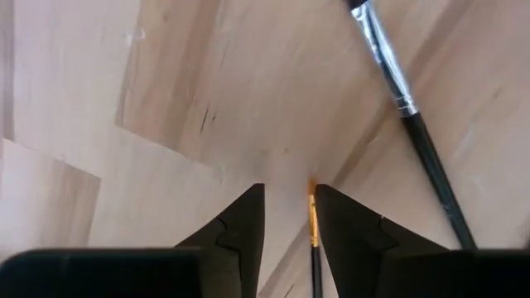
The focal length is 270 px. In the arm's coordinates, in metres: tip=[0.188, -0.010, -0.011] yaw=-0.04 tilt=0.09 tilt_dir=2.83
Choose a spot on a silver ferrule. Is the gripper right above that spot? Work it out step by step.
Silver ferrule: at (365, 15)
Where the gripper would land: (292, 192)
Error right in the picture: about 0.021 m
Error up in the picture: about 0.067 m
Picture right, in the arm's axes = (cos(yaw), sin(yaw)) = (cos(-0.04), sin(-0.04)) = (0.999, -0.040)
Picture up, in the arm's axes = (-sin(yaw), cos(yaw)) = (0.040, 0.999)
Move = error right * picture right + error up * picture up = 0.021 * (0.999, -0.040) + 0.067 * (0.040, 0.999) = (0.024, 0.066) m
Goal = tip + move = (0.188, -0.010) + (0.024, 0.066) = (0.212, 0.056) m
Length of the move = sqrt(0.024^2 + 0.066^2) = 0.070 m
Lined up (within 0.02 m)? 0.070 >= 0.02, so no
